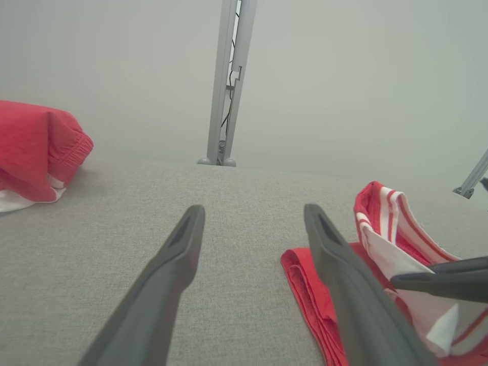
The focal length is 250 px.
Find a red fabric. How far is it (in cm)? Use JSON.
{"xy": [13, 143], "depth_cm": 22.8}
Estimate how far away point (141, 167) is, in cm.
40.6
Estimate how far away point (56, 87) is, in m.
0.57
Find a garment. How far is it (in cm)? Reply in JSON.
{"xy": [472, 332], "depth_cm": 16.5}
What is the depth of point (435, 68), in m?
0.71
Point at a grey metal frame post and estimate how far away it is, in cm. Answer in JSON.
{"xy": [481, 165], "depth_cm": 92.3}
